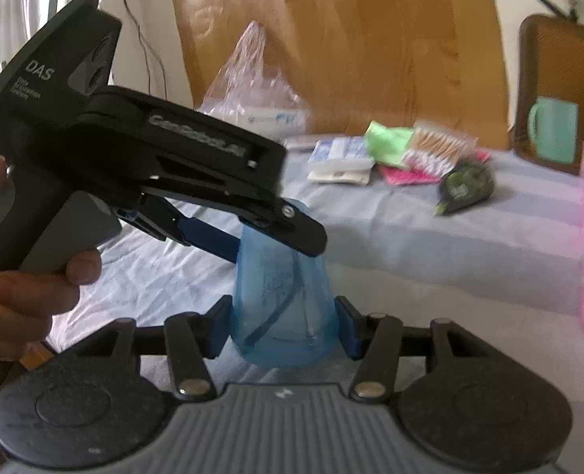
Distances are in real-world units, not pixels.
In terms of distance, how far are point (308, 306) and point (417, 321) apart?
72 mm

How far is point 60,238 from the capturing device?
103 millimetres

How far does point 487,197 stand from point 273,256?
0.739ft

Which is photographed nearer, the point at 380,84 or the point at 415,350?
the point at 415,350

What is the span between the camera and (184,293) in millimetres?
207

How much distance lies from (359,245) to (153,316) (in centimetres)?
16.0

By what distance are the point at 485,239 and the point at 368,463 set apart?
0.707ft

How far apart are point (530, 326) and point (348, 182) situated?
239 mm

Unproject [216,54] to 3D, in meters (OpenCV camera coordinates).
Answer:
(-0.186, -0.459, 0.629)

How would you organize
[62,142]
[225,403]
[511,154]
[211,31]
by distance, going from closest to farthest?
1. [225,403]
2. [62,142]
3. [511,154]
4. [211,31]

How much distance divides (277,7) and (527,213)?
59.1 cm

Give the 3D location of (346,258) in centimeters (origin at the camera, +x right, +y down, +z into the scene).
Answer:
(3.9, 1.5, 21.1)

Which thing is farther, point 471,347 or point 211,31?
point 211,31

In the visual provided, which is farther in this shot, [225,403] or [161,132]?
[161,132]

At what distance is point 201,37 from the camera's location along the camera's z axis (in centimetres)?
61.7

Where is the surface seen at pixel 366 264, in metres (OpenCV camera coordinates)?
(0.052, 0.019, 0.201)

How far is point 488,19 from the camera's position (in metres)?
0.324

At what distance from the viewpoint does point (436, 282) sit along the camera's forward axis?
173 millimetres

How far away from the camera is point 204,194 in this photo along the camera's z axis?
0.117 meters

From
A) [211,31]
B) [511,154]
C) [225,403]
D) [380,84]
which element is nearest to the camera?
[225,403]

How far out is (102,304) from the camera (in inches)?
8.05

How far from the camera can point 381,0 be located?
395 millimetres

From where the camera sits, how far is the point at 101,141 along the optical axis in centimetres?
8.4
